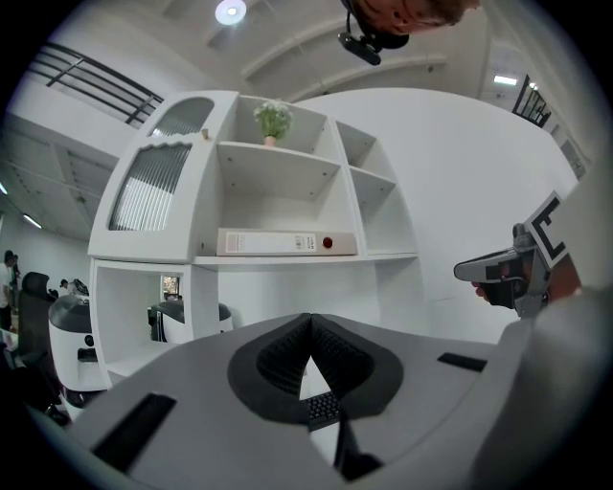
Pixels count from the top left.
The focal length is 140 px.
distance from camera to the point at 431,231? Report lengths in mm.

622 millimetres.

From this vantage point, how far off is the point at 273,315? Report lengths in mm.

About 1004 millimetres from the camera.

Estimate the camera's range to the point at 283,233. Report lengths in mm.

307 millimetres, roughly.

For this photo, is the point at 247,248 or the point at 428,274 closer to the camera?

The point at 247,248 is closest.

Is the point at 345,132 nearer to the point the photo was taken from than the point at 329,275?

yes

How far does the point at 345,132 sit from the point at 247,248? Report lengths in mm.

About 701 millimetres.

